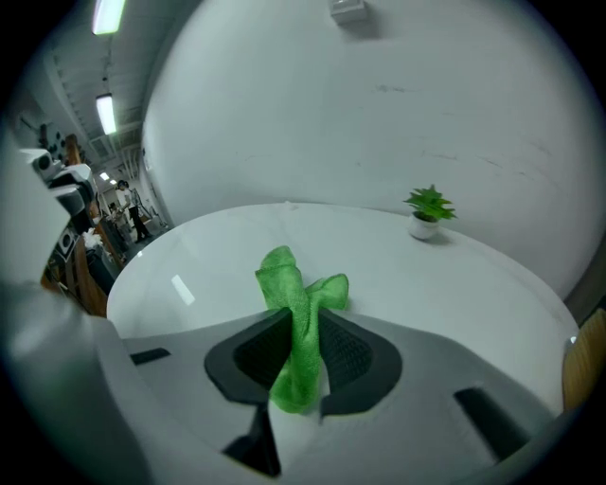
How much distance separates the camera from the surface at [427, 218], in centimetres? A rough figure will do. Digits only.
22
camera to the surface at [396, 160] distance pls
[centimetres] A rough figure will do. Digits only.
29
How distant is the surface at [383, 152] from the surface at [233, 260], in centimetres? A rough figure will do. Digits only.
42
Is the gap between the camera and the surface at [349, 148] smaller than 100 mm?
nope
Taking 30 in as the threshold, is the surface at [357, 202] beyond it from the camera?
nope
